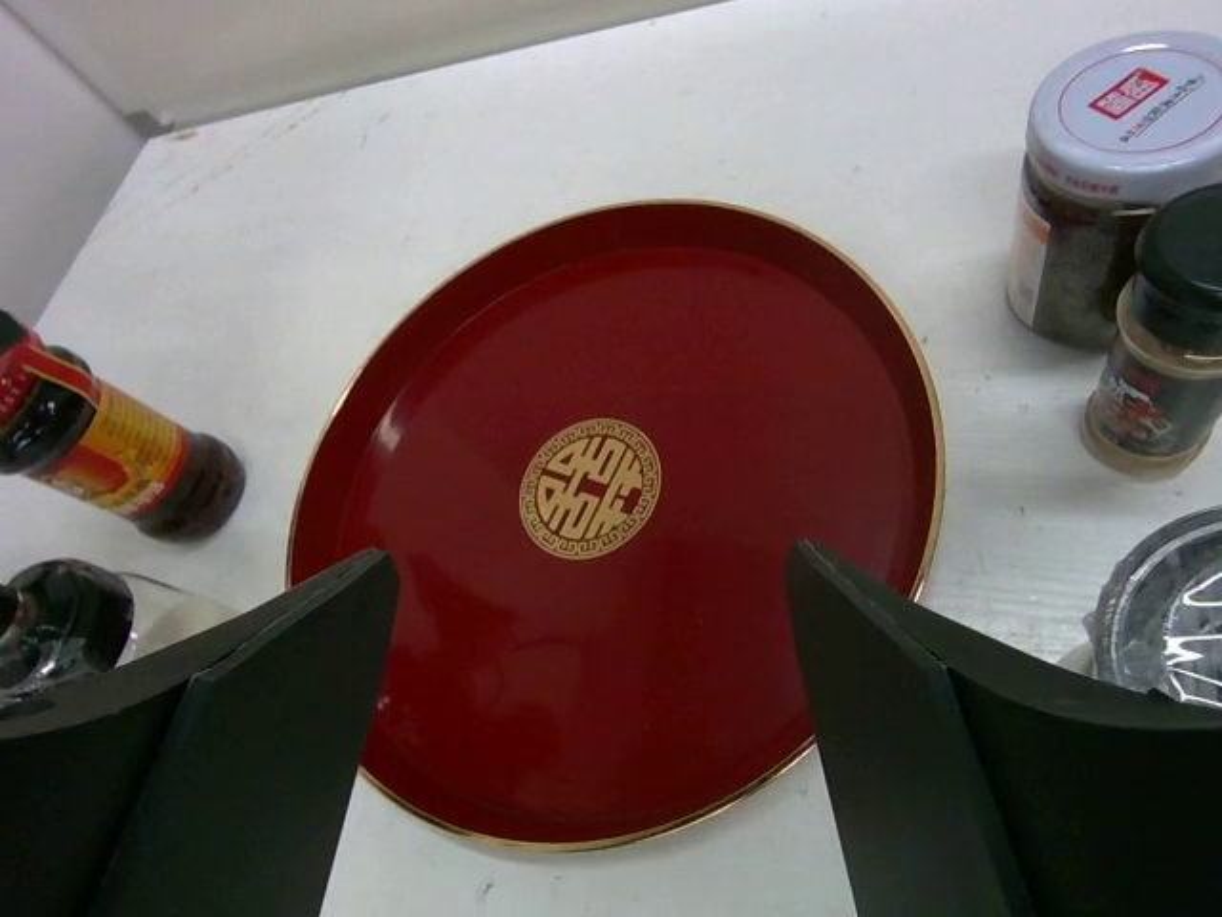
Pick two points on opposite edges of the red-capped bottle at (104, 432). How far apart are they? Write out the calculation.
Physical span ~ 5.4 cm
Opposite edges: (68, 493), (126, 396)
Span in the image = sqrt((126 - 68)**2 + (493 - 396)**2) = 113 px
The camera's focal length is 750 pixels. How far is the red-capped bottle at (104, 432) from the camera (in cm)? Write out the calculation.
Depth = focal length * physical span / span in the image = 750 * 5.4 / 113 = 35.8 cm
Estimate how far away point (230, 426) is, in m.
0.467
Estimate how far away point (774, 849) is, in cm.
25.9
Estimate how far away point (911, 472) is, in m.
0.293
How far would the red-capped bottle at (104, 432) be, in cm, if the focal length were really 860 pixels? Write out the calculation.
Depth = focal length * physical span / span in the image = 860 * 5.4 / 113 = 41.1 cm
